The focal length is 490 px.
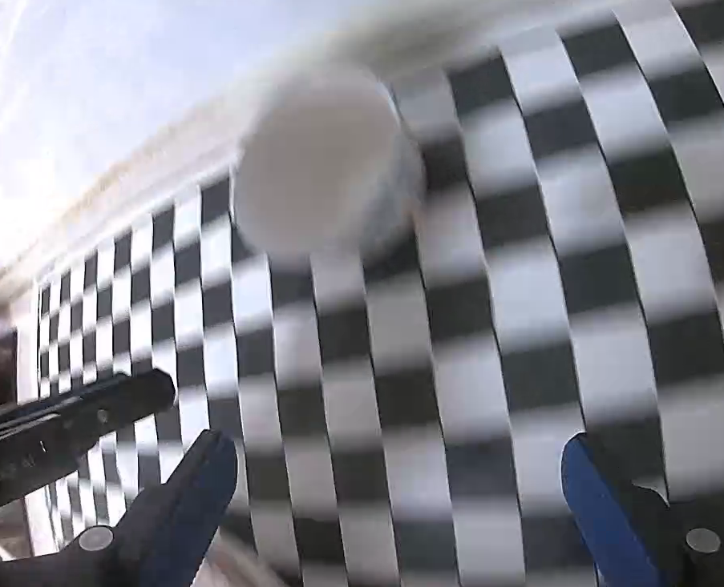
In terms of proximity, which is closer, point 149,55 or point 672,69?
point 672,69

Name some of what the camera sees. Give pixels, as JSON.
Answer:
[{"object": "white bowl", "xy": [321, 163]}]

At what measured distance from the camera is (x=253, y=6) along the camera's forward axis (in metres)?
0.235

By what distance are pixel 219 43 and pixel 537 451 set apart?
28.6 cm

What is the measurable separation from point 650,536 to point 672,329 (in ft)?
0.541

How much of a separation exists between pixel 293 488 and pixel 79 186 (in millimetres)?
325

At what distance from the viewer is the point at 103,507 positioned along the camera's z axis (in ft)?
1.416

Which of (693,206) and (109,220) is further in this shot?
(109,220)

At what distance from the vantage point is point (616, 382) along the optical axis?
209 millimetres

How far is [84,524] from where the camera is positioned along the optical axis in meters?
0.454

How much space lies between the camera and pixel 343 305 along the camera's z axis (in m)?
0.301

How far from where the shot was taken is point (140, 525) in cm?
7.2

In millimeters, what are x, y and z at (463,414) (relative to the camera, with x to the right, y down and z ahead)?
(52, 63, 249)

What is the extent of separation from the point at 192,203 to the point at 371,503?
28.2 centimetres

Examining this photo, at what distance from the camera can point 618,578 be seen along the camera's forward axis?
0.069m

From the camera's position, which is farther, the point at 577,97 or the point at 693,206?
the point at 577,97

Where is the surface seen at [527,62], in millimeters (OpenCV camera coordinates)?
(94, -135, 256)

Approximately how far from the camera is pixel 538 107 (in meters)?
0.250
